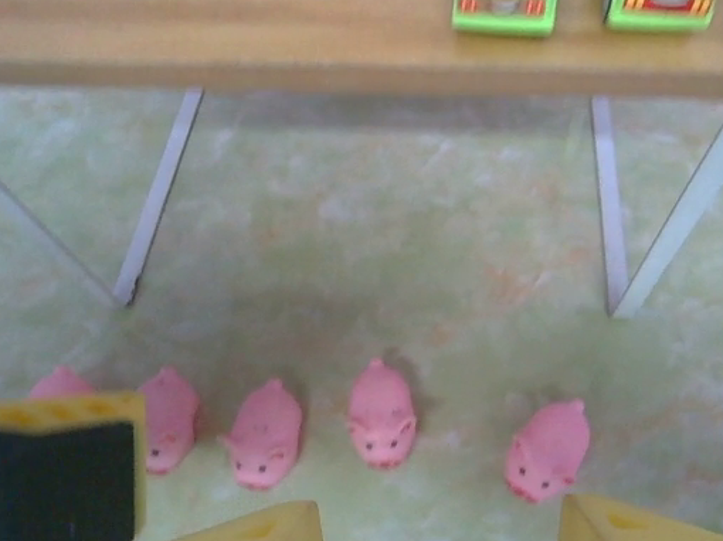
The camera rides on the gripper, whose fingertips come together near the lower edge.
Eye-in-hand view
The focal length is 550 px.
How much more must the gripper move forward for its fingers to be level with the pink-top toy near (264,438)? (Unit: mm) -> 135
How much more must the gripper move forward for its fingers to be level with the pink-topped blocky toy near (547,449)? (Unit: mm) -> 128
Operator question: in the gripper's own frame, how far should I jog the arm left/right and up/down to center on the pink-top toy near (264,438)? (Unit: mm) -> 78 left and 88 down
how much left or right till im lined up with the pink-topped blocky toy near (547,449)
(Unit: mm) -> 50 right
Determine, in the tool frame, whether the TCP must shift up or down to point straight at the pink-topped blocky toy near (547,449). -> down
